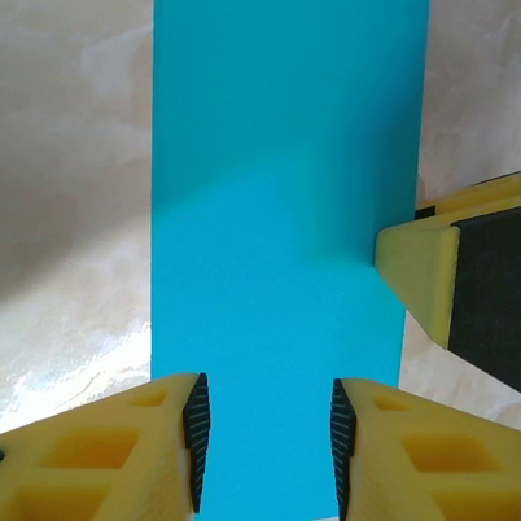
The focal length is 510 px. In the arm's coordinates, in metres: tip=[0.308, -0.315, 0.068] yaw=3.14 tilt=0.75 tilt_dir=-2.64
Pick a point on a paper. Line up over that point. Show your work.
Paper: pixel (276, 132)
Spot straight below the gripper: (145, 325)
Gap right in the picture ≈ 0.041 m
Gap up in the picture ≈ 0.051 m
Picture right, in the arm's axes = (cos(yaw), sin(yaw)) = (cos(3.14), sin(3.14)) = (-1.000, 0.002)
Picture up, in the arm's axes = (-sin(yaw), cos(yaw)) = (-0.002, -1.000)
Move = gap right · picture right + gap up · picture up = 0.041 · (-1.000, 0.002) + 0.051 · (-0.002, -1.000) = (-0.041, -0.051) m
Goal = tip + move = (0.308, -0.315) + (-0.041, -0.051) = (0.267, -0.366) m
Distance to move = √((-0.041)² + (-0.051)²) = 0.065 m
Lined up before moving (within 0.02 m)? 0.065 ≥ 0.02, so no
